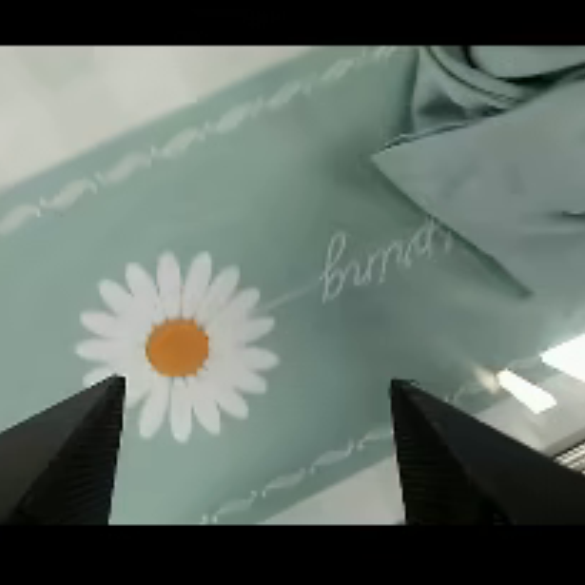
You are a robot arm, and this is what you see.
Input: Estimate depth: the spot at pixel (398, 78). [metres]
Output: 0.416 metres
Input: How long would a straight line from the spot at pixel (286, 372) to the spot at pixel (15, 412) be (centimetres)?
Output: 16.2 centimetres
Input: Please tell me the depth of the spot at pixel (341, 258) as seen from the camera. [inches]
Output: 16.6 inches
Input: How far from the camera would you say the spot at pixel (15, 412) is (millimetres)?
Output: 393 millimetres
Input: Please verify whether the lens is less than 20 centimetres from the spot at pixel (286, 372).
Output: no
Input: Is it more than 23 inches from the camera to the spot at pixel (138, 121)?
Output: no
